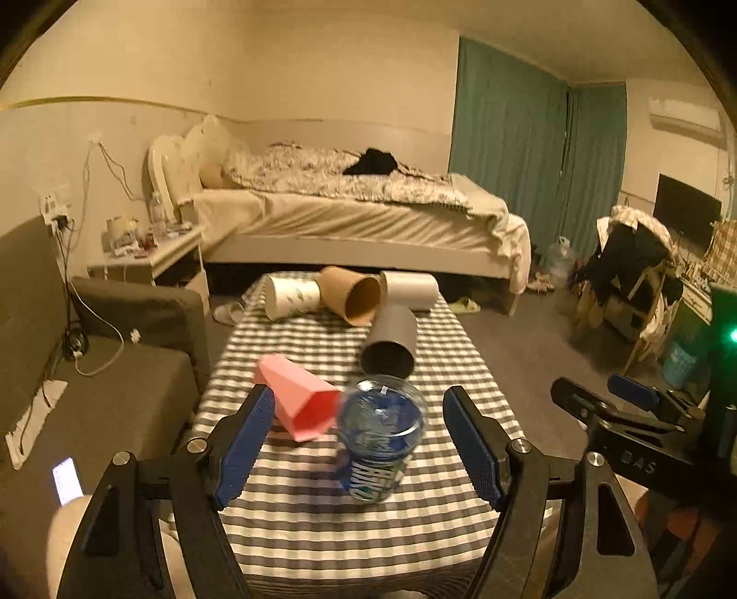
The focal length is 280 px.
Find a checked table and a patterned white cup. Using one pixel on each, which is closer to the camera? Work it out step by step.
Checked table: at (323, 530), depth ≈ 19.4 cm
Patterned white cup: at (290, 295), depth ≈ 44.2 cm
Depths: 19.4 < 44.2
Closer to the camera: checked table
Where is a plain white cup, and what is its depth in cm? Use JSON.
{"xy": [410, 290], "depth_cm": 49.4}
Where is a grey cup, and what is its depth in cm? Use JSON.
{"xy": [390, 343], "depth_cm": 36.2}
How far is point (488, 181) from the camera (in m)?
2.62
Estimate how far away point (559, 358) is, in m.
1.26
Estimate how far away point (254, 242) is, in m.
1.30
